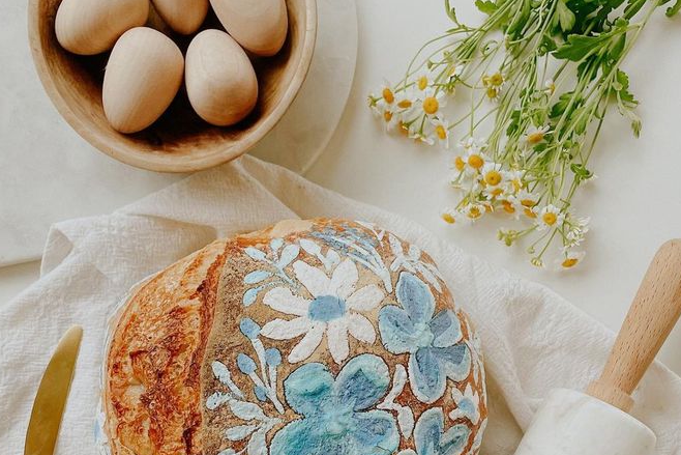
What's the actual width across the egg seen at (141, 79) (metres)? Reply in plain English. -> About 0.038 m across.
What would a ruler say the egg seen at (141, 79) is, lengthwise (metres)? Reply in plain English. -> I'd guess 0.055 m.
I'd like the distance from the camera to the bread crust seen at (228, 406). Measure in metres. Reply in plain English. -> 0.619 m, roughly.
